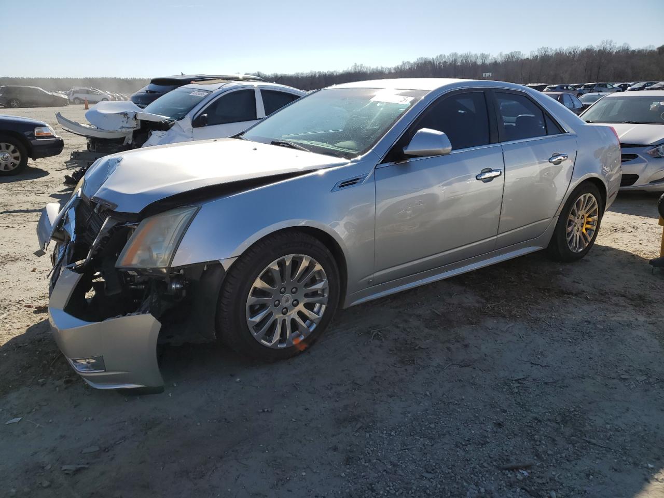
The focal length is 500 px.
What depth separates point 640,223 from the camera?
6523 millimetres

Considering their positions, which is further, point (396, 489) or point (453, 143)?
point (453, 143)

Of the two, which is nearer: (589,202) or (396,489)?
(396,489)

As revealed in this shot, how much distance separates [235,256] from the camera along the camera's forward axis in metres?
2.74

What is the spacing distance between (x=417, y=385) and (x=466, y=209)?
1434 millimetres

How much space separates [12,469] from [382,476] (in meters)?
1.68

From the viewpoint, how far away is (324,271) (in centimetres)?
314

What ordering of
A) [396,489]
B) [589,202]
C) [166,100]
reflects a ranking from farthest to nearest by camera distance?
[166,100], [589,202], [396,489]

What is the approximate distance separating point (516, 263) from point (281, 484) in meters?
3.60

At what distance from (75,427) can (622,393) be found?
3.04 m

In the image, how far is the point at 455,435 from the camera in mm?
2535

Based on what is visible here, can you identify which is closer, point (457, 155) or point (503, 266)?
point (457, 155)

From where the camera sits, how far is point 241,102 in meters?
7.98

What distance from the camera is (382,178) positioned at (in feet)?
10.8

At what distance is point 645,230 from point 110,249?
6169 mm

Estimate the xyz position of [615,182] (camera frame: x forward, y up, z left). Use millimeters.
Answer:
(5059, 680, -2890)

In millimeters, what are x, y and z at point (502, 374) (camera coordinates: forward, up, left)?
(3086, -782, -1063)

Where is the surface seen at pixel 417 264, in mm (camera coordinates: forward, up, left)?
(3633, -112, -629)

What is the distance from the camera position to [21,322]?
3.57 meters

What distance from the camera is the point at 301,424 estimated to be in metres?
2.60

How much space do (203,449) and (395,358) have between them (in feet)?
4.46

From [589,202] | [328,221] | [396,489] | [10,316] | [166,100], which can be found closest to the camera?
[396,489]

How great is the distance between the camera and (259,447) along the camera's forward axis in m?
2.43
